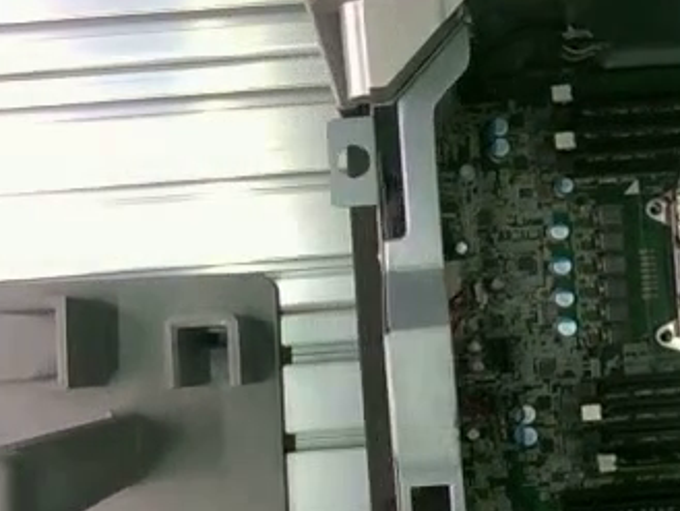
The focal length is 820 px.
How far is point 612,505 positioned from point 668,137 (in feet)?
0.535

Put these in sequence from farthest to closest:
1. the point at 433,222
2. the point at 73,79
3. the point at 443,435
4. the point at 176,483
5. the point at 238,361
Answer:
the point at 73,79 → the point at 176,483 → the point at 238,361 → the point at 433,222 → the point at 443,435

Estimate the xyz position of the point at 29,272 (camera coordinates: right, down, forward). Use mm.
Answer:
(-140, 8, 390)

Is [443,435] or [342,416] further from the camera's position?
[342,416]

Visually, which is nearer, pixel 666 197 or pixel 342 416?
pixel 666 197

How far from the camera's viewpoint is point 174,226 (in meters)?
0.387

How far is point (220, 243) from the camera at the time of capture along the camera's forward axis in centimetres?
38.4

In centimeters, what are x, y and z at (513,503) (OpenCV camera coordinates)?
(7.5, 10.8, 34.4)

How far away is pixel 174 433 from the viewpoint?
373mm

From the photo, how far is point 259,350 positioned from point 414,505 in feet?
0.589

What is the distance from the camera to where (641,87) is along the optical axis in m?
0.354

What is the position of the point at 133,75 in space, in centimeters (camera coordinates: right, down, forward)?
(-9.5, -8.3, 39.5)

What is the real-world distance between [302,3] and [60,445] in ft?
0.735

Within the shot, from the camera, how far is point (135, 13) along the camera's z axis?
398mm

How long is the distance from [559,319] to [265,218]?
0.462 feet

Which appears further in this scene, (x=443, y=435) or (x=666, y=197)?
(x=666, y=197)

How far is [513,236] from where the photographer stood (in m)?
0.355

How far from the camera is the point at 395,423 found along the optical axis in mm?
204

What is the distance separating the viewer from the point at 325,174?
15.10 inches

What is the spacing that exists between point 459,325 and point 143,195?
15.7 cm

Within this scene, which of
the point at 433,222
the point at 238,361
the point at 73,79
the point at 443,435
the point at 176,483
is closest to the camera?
the point at 443,435

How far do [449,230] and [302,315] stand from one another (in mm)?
79

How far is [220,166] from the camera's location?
1.271 feet
